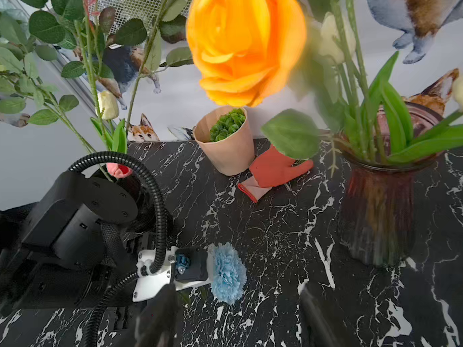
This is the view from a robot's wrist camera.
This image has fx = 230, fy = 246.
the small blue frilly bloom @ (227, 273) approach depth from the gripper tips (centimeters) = 12.3
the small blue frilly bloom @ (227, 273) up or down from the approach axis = down
